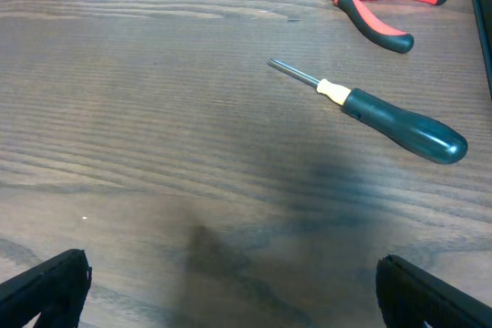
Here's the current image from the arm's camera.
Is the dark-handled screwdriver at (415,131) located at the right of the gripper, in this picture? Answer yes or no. yes
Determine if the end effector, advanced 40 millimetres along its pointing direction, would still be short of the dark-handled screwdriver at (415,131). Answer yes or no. yes
